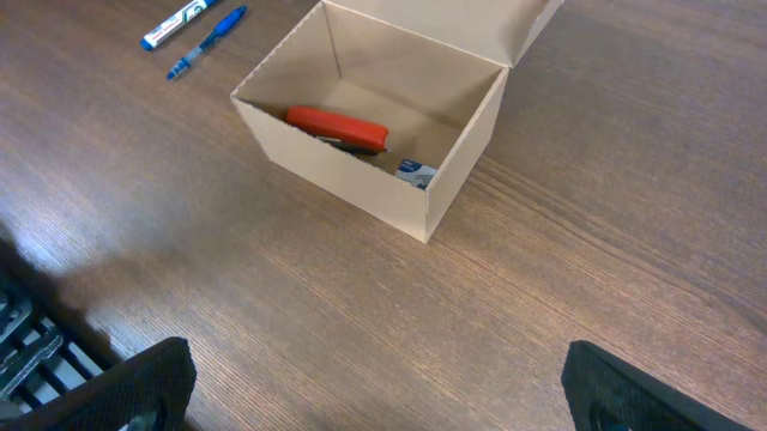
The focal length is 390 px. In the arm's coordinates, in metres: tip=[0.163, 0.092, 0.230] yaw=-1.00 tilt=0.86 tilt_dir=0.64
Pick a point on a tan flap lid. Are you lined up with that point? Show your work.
Tan flap lid: pixel (491, 28)
Spot straight below the gripper: (405, 382)
Error right in the picture ≈ 0.084 m
Error up in the picture ≈ 0.284 m
Picture right, in the arm's axes = (cos(yaw), sin(yaw)) = (cos(-1.00), sin(-1.00)) = (0.540, -0.841)
Picture up, in the arm's axes = (-sin(yaw), cos(yaw)) = (0.841, 0.540)
Move = error right × picture right + error up × picture up = 0.084 × (0.540, -0.841) + 0.284 × (0.841, 0.540) = (0.284, 0.083) m
New position = tip + move = (0.163, 0.092) + (0.284, 0.083) = (0.447, 0.175) m
Length of the move = √(0.284² + 0.083²) = 0.296 m
Lined up (within 0.02 m)? 0.296 ≥ 0.02, so no
